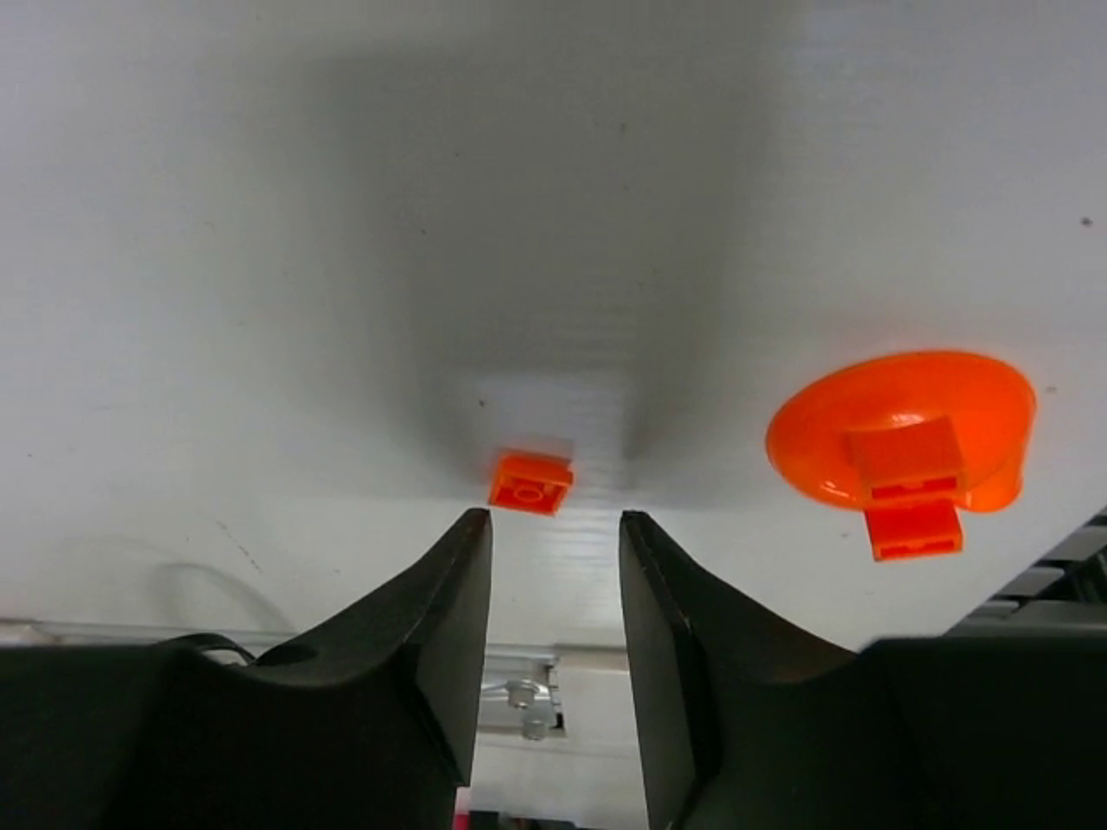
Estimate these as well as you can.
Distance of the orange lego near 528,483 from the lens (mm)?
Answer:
~146 mm.
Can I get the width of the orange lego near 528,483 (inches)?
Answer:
~0.6 in.
